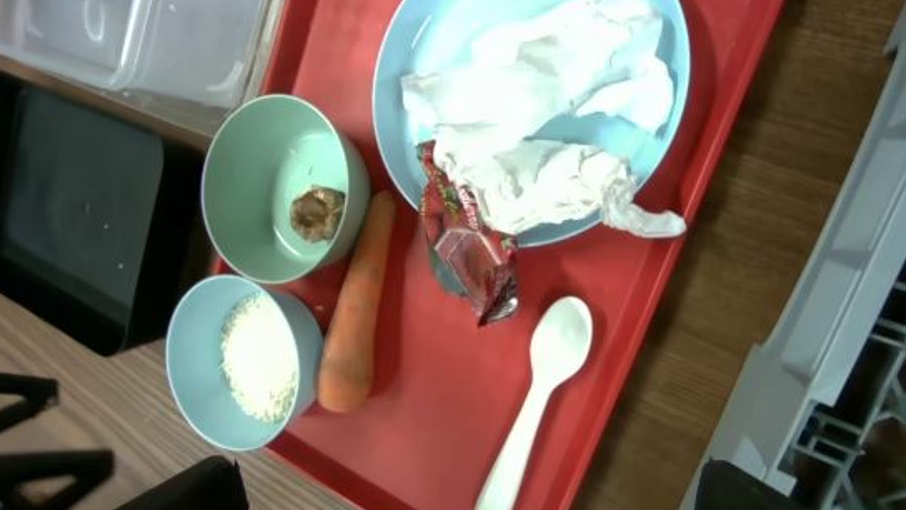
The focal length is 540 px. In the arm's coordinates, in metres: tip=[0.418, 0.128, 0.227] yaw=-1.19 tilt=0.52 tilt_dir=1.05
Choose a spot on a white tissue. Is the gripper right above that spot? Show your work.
White tissue: at (565, 62)
Going straight down, the gripper lands at: (601, 336)
Error right in the image ≈ -0.015 m
Error up in the image ≈ 0.145 m
Image right, in the arm's axes = (cos(yaw), sin(yaw)) = (cos(-1.19), sin(-1.19)) = (0.372, -0.928)
Image up, in the arm's axes = (-sin(yaw), cos(yaw)) = (0.928, 0.372)
Move = error right × image right + error up × image up = -0.015 × (0.372, -0.928) + 0.145 × (0.928, 0.372) = (0.129, 0.068) m
New position = tip + move = (0.418, 0.128) + (0.129, 0.068) = (0.547, 0.196) m
Distance to move = √(0.129² + 0.068²) = 0.146 m
Lined up (within 0.02 m)? 0.146 ≥ 0.02, so no
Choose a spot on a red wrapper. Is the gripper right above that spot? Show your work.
Red wrapper: at (473, 252)
Going straight down, the gripper lands at: (601, 336)
Error right in the image ≈ -0.068 m
Error up in the image ≈ 0.049 m
Image right, in the arm's axes = (cos(yaw), sin(yaw)) = (cos(-1.19), sin(-1.19)) = (0.372, -0.928)
Image up, in the arm's axes = (-sin(yaw), cos(yaw)) = (0.928, 0.372)
Move = error right × image right + error up × image up = -0.068 × (0.372, -0.928) + 0.049 × (0.928, 0.372) = (0.020, 0.081) m
New position = tip + move = (0.418, 0.128) + (0.020, 0.081) = (0.438, 0.209) m
Distance to move = √(0.020² + 0.081²) = 0.083 m
Lined up (within 0.02 m)? 0.083 ≥ 0.02, so no
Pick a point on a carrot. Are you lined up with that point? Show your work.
Carrot: at (347, 365)
Going straight down, the gripper lands at: (601, 336)
Error right in the image ≈ -0.153 m
Error up in the image ≈ -0.022 m
Image right, in the arm's axes = (cos(yaw), sin(yaw)) = (cos(-1.19), sin(-1.19)) = (0.372, -0.928)
Image up, in the arm's axes = (-sin(yaw), cos(yaw)) = (0.928, 0.372)
Move = error right × image right + error up × image up = -0.153 × (0.372, -0.928) + (-0.022) × (0.928, 0.372) = (-0.077, 0.134) m
New position = tip + move = (0.418, 0.128) + (-0.077, 0.134) = (0.341, 0.262) m
Distance to move = √((-0.077)² + 0.134²) = 0.155 m
Lined up (within 0.02 m)? 0.155 ≥ 0.02, so no
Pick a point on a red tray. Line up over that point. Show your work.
Red tray: at (402, 455)
Going straight down, the gripper lands at: (601, 336)
Error right in the image ≈ -0.132 m
Error up in the image ≈ -0.088 m
Image right, in the arm's axes = (cos(yaw), sin(yaw)) = (cos(-1.19), sin(-1.19)) = (0.372, -0.928)
Image up, in the arm's axes = (-sin(yaw), cos(yaw)) = (0.928, 0.372)
Move = error right × image right + error up × image up = -0.132 × (0.372, -0.928) + (-0.088) × (0.928, 0.372) = (-0.131, 0.090) m
New position = tip + move = (0.418, 0.128) + (-0.131, 0.090) = (0.287, 0.218) m
Distance to move = √((-0.131)² + 0.090²) = 0.159 m
Lined up to begin with (within 0.02 m)? 0.159 ≥ 0.02, so no
